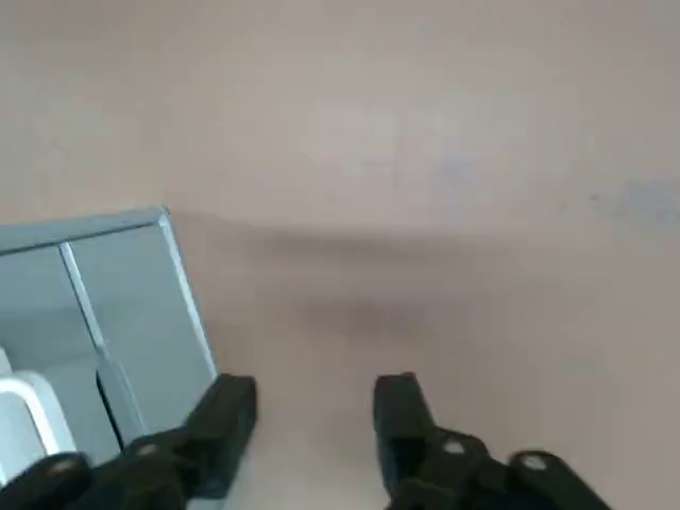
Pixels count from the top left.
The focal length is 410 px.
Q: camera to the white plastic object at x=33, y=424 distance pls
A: 25.9 cm
